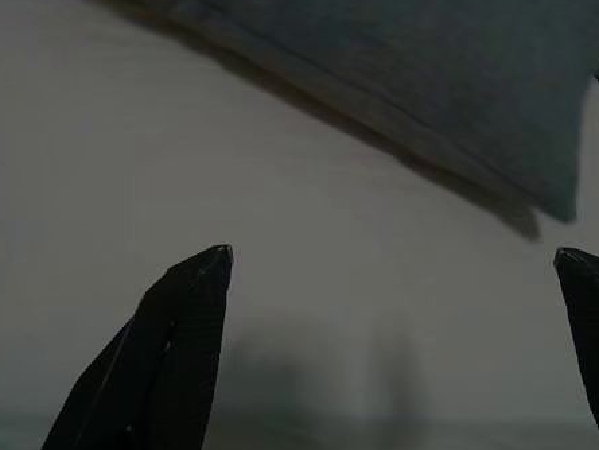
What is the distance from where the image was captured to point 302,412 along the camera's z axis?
29.4 centimetres

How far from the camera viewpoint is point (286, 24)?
0.30 m

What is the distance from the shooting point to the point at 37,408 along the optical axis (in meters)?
0.28

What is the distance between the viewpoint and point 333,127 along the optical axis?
36.4 centimetres

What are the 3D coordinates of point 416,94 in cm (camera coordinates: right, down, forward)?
(6.5, -7.3, 29.4)

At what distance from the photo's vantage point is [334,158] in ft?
1.16

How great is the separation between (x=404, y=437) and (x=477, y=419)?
4.3cm

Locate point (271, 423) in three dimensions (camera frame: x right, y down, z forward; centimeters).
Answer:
(-1.5, 10.4, 29.3)

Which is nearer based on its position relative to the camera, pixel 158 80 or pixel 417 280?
pixel 417 280

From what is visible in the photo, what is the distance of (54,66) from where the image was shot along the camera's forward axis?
15.11 inches

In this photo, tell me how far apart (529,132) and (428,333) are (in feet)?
0.41

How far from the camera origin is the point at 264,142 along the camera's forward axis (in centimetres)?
35.6

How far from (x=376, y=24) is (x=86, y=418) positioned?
262 millimetres

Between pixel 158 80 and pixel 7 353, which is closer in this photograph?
pixel 7 353

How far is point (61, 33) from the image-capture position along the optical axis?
40.0 centimetres

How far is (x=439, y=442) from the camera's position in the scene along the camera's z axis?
308mm

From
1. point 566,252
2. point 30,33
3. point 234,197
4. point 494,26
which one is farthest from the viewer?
point 30,33

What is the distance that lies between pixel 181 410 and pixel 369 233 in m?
0.25

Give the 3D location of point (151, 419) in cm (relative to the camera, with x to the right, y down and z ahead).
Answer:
(-1.9, 2.5, 7.3)

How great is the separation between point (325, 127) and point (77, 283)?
17.8 centimetres

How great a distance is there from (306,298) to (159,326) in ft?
0.75

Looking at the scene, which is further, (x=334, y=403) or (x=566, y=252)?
(x=334, y=403)

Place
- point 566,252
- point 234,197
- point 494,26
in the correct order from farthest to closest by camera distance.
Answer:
point 234,197
point 494,26
point 566,252
